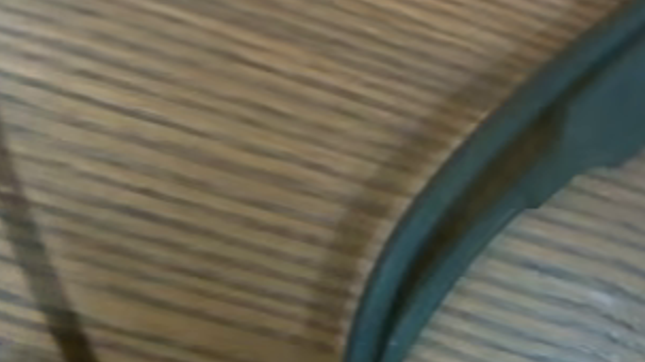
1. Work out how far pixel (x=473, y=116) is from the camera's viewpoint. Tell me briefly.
Maybe 10.3 cm.
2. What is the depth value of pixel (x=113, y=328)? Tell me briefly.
9.3 cm, roughly.
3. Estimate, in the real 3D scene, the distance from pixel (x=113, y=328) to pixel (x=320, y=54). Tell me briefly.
It's about 4.8 cm.
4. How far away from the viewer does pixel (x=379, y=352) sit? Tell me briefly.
Maybe 10.0 cm.
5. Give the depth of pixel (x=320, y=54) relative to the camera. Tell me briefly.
Looks like 9.8 cm.
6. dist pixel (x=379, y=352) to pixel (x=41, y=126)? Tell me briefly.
Best guess: 5.7 cm.
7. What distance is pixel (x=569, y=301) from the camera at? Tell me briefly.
Its depth is about 10.6 cm.
